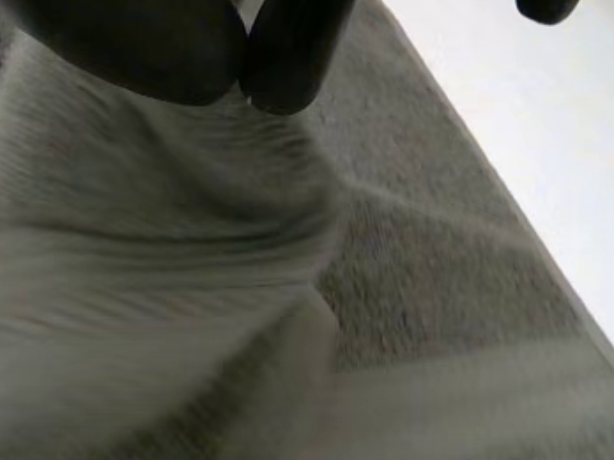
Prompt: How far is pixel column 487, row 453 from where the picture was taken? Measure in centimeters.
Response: 22.9

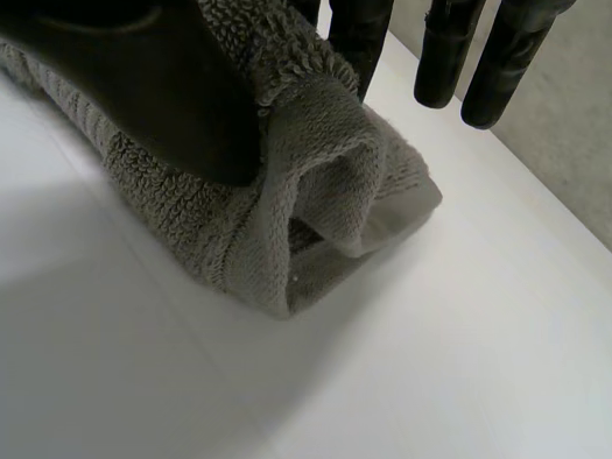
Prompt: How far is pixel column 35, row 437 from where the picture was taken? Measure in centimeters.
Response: 18.2

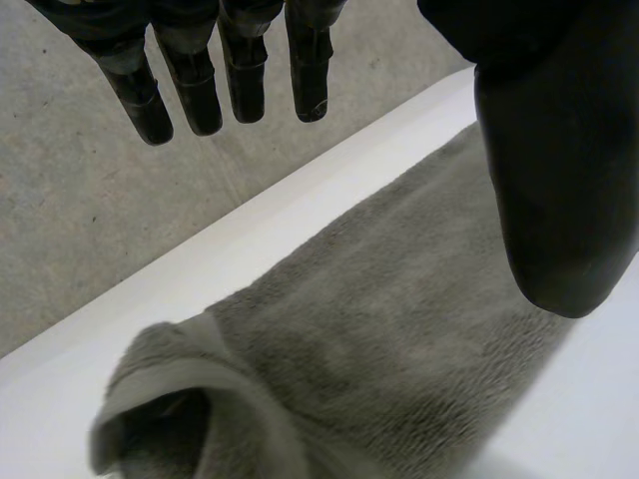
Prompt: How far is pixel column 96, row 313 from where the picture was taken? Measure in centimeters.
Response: 51.5

